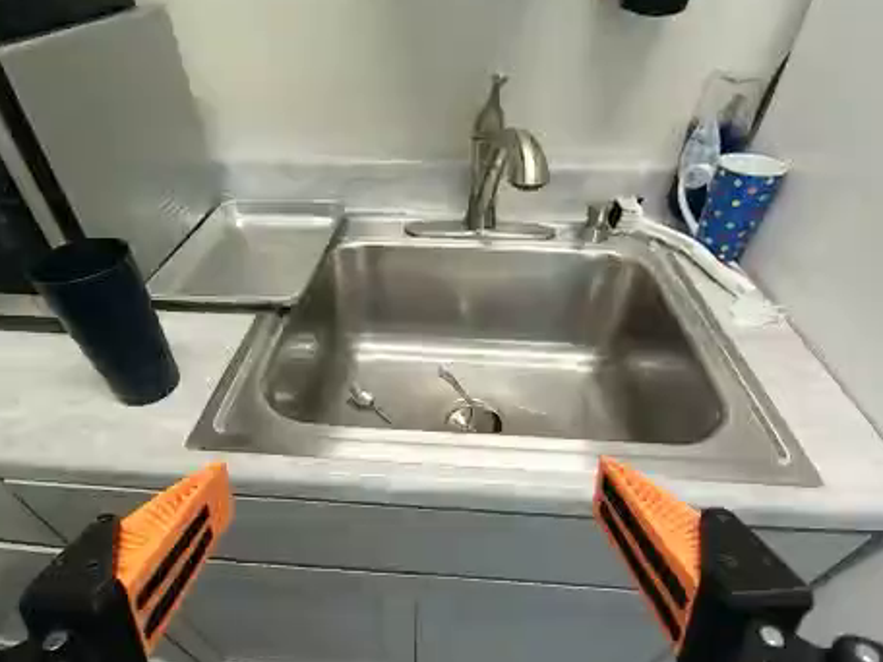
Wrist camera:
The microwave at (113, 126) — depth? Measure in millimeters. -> 514 millimeters
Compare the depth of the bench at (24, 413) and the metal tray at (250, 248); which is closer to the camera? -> The bench
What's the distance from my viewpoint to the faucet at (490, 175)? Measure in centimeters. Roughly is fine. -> 65 centimeters
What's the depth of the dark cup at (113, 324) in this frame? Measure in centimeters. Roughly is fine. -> 41 centimeters
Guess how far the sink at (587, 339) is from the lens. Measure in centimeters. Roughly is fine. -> 78 centimeters
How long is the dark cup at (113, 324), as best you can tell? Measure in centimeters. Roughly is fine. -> 17 centimeters
